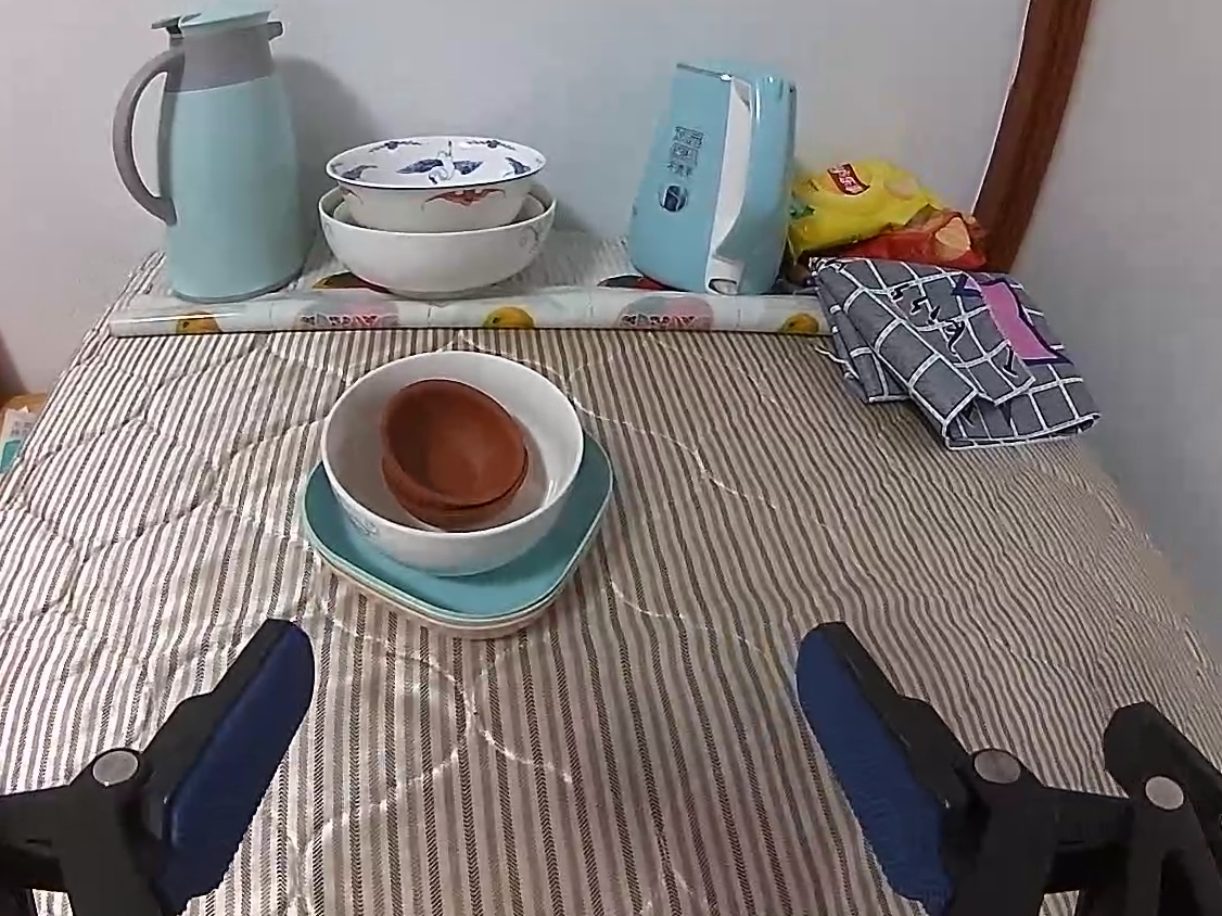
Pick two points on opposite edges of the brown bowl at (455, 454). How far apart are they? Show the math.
Actual span ≈ 7.2 cm
Opposite edges: (382, 452), (527, 452)
Apparent span = 527 - 382 = 145 px
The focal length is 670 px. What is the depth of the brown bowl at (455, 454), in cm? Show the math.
Depth = focal length · actual span / apparent span = 670 · 7.2 / 145 = 33.3 cm
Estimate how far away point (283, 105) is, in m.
0.465
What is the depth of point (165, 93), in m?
0.405
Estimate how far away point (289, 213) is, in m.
0.511
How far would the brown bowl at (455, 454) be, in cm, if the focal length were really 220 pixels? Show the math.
Depth = focal length · actual span / apparent span = 220 · 7.2 / 145 = 10.9 cm
